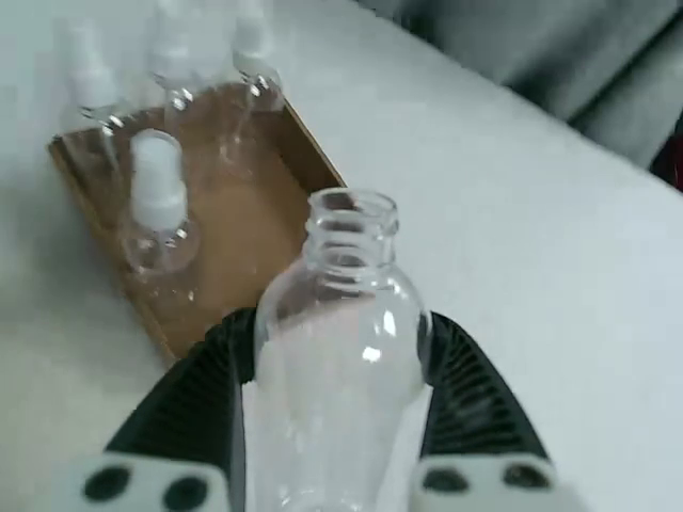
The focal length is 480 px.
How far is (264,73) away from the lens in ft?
0.914

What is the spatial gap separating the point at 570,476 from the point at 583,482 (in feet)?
0.036

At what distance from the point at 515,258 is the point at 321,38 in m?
0.273

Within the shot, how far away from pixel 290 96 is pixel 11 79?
21.0 cm

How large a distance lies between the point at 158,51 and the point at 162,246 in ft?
0.320

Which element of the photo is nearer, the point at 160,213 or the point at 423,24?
the point at 160,213

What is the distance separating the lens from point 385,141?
429 millimetres

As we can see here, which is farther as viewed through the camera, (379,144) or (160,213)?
(379,144)

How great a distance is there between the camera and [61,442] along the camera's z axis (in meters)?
0.274

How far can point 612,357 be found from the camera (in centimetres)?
39.8

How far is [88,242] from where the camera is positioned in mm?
323

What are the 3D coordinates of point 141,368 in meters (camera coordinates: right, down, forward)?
(-0.131, 0.070, 0.301)

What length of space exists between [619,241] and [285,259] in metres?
0.315

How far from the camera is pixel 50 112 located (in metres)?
0.353

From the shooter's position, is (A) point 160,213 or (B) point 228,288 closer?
(A) point 160,213

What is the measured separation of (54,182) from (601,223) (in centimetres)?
45.7

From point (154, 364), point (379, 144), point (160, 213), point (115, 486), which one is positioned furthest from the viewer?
point (379, 144)

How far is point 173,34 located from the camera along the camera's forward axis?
0.235 m

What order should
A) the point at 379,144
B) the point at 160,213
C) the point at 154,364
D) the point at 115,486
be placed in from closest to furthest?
1. the point at 115,486
2. the point at 160,213
3. the point at 154,364
4. the point at 379,144

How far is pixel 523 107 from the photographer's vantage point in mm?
489

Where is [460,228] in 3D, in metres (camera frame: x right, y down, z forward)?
(0.093, -0.024, 0.411)

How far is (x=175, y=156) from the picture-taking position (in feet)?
0.659

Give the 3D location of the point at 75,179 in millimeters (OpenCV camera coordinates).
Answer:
(-168, -47, 294)
